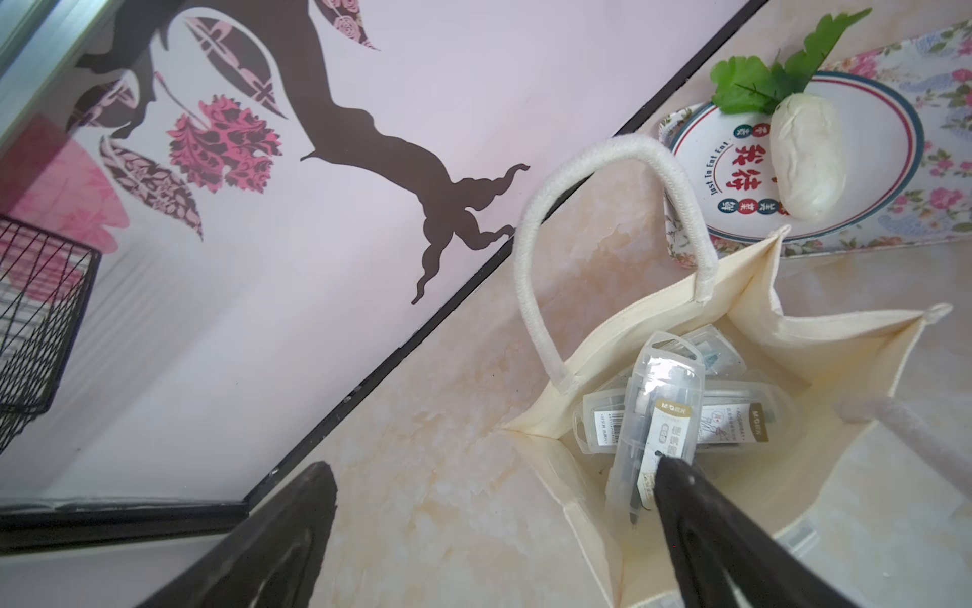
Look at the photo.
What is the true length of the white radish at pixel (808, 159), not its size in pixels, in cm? ~12.3cm.
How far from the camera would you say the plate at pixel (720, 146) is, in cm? ~39.1cm.
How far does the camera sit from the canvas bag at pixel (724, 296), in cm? ~24.7cm.
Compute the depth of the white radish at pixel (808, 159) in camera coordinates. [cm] ~30.1cm.
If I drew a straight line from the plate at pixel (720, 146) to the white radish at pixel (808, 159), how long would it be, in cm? ~10.2cm.
